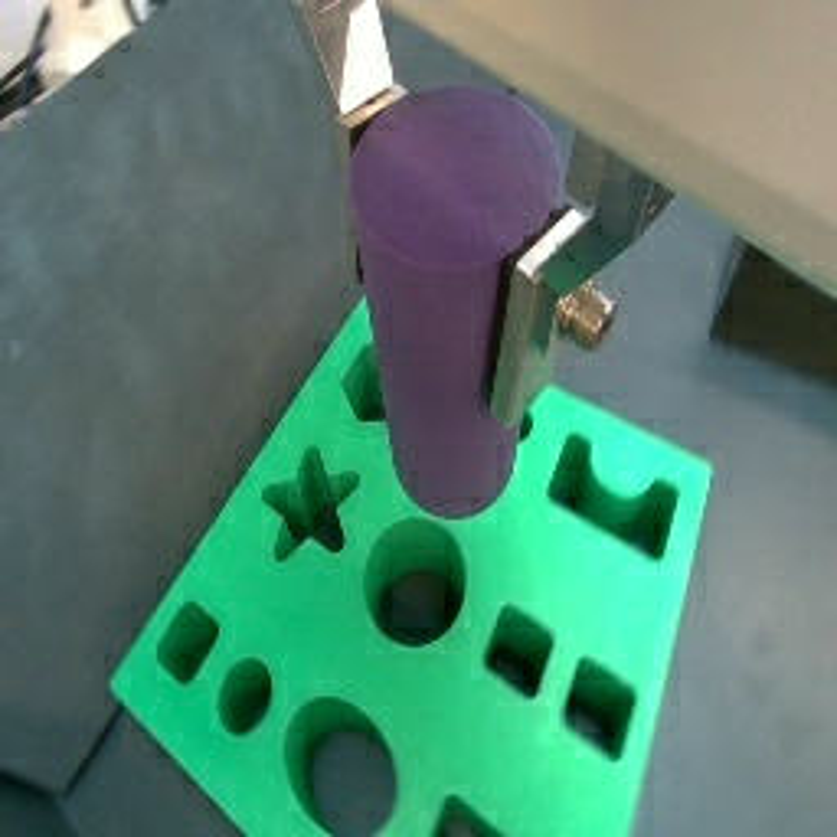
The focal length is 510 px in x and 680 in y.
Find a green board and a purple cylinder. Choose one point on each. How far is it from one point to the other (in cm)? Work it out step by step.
Green board: pixel (528, 704), depth ≈ 23.4 cm
Purple cylinder: pixel (449, 181), depth ≈ 11.9 cm
Difference across the image ≈ 14.7 cm
Depth difference = 23.4 − 11.9 = 11.5 cm
Straight-line distance = √(difference across the image² + depth difference²) = √(14.7² + 11.5²) = 18.7 cm
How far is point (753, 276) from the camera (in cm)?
34.5
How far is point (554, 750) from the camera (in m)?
0.224
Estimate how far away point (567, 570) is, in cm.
26.1
